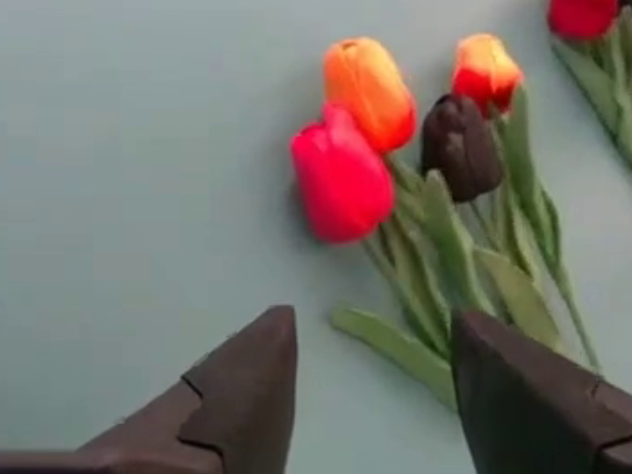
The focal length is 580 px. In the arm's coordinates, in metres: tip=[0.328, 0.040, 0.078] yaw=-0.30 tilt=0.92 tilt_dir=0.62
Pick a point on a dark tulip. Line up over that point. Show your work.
Dark tulip: at (460, 151)
Spot straight below the gripper: (181, 374)
Error right in the image ≈ 0.103 m
Error up in the image ≈ 0.095 m
Image right, in the arm's axes = (cos(yaw), sin(yaw)) = (cos(-0.30), sin(-0.30)) = (0.955, -0.296)
Image up, in the arm's axes = (-sin(yaw), cos(yaw)) = (0.296, 0.955)
Move = error right × image right + error up × image up = 0.103 × (0.955, -0.296) + 0.095 × (0.296, 0.955) = (0.126, 0.060) m
Goal = tip + move = (0.328, 0.040) + (0.126, 0.060) = (0.454, 0.100) m
Distance to move = √(0.126² + 0.060²) = 0.140 m
Lined up before moving (within 0.02 m)? 0.140 ≥ 0.02, so no
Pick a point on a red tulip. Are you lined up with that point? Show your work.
Red tulip: at (342, 169)
Spot straight below the gripper: (181, 374)
Error right in the image ≈ 0.040 m
Error up in the image ≈ 0.069 m
Image right, in the arm's axes = (cos(yaw), sin(yaw)) = (cos(-0.30), sin(-0.30)) = (0.955, -0.296)
Image up, in the arm's axes = (-sin(yaw), cos(yaw)) = (0.296, 0.955)
Move = error right × image right + error up × image up = 0.040 × (0.955, -0.296) + 0.069 × (0.296, 0.955) = (0.059, 0.054) m
Goal = tip + move = (0.328, 0.040) + (0.059, 0.054) = (0.387, 0.094) m
Distance to move = √(0.059² + 0.054²) = 0.080 m
Lined up (within 0.02 m)? 0.080 ≥ 0.02, so no
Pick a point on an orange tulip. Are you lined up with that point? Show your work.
Orange tulip: at (365, 85)
Spot straight below the gripper: (181, 374)
Error right in the image ≈ 0.049 m
Error up in the image ≈ 0.104 m
Image right, in the arm's axes = (cos(yaw), sin(yaw)) = (cos(-0.30), sin(-0.30)) = (0.955, -0.296)
Image up, in the arm's axes = (-sin(yaw), cos(yaw)) = (0.296, 0.955)
Move = error right × image right + error up × image up = 0.049 × (0.955, -0.296) + 0.104 × (0.296, 0.955) = (0.078, 0.085) m
Goal = tip + move = (0.328, 0.040) + (0.078, 0.085) = (0.406, 0.125) m
Distance to move = √(0.078² + 0.085²) = 0.115 m
Lined up (within 0.02 m)? 0.115 ≥ 0.02, so no
